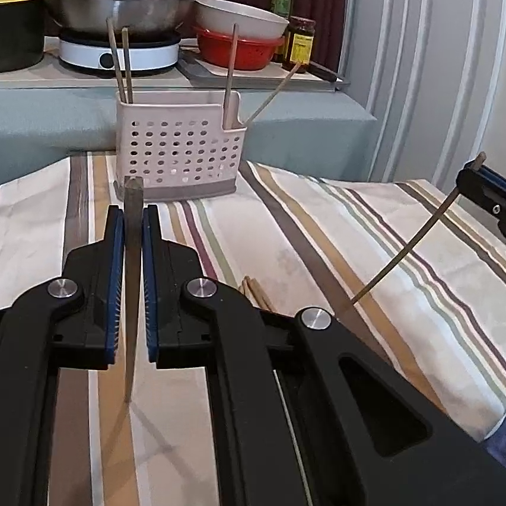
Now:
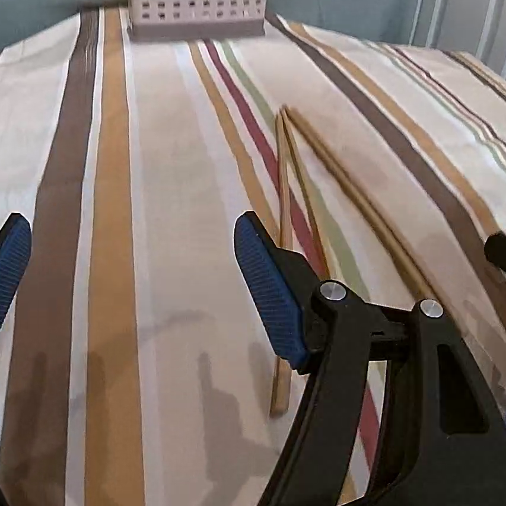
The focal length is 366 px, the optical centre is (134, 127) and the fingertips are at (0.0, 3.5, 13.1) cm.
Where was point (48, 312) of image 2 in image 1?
[72, 442]
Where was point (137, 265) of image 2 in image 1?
[132, 408]
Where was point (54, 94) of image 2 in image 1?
[55, 259]
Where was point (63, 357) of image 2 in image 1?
[85, 474]
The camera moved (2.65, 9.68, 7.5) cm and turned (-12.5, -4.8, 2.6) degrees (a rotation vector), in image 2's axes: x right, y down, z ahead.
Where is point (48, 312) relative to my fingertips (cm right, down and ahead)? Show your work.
In image 1: (72, 442)
Lens distortion: too large to triangulate
Estimated depth: about 16.8 cm
Right of the camera: about -4.4 cm
Down from the camera: about 9.6 cm
Offset = (right, down, depth) - fingertips = (-4.4, 9.6, 16.8) - (0.0, 3.5, 13.1) = (-4.4, 6.1, 3.7) cm
Would the fingertips close on that exact spot? no
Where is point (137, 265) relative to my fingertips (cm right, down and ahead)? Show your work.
In image 1: (132, 408)
Lens distortion: too large to triangulate
Estimated depth: about 19.3 cm
Right of the camera: about 0.2 cm
Down from the camera: about 7.7 cm
Offset = (right, down, depth) - fingertips = (0.2, 7.7, 19.3) - (0.0, 3.5, 13.1) = (0.2, 4.2, 6.2) cm
Would the fingertips close on that exact spot? no
